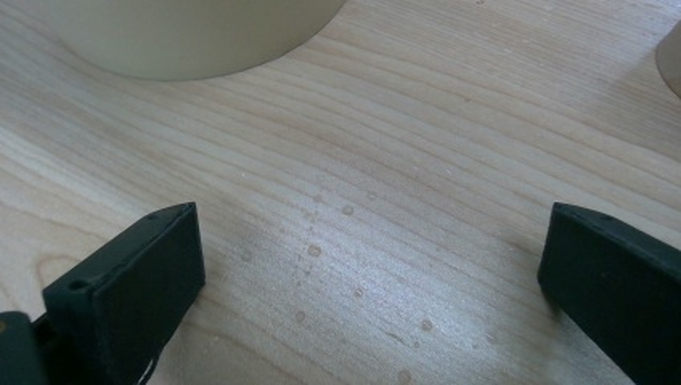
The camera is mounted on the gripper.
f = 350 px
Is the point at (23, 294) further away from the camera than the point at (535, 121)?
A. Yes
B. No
B
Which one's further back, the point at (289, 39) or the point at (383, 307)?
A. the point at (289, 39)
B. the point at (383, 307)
A
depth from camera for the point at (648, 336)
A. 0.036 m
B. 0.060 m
B
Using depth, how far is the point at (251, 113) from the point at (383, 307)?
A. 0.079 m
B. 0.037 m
A
